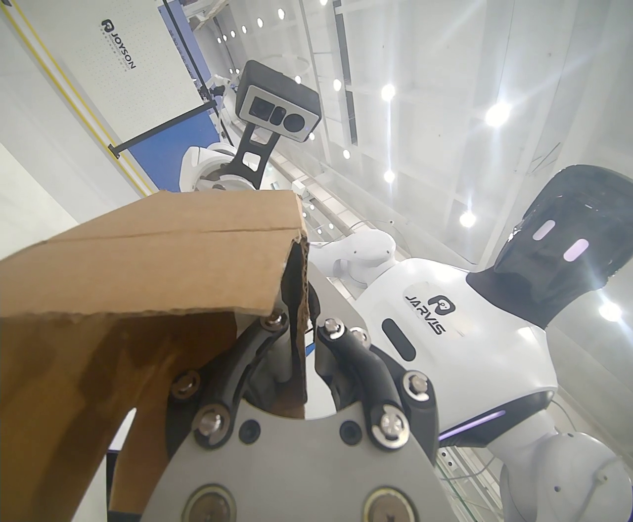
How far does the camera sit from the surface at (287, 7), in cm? 449.3 centimeters
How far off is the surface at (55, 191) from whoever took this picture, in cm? 141.9 centimeters
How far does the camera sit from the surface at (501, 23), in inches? 96.7 inches
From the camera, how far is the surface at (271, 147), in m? 0.250 meters
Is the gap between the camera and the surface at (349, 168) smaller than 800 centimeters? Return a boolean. True
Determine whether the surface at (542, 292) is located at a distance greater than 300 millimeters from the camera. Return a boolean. True
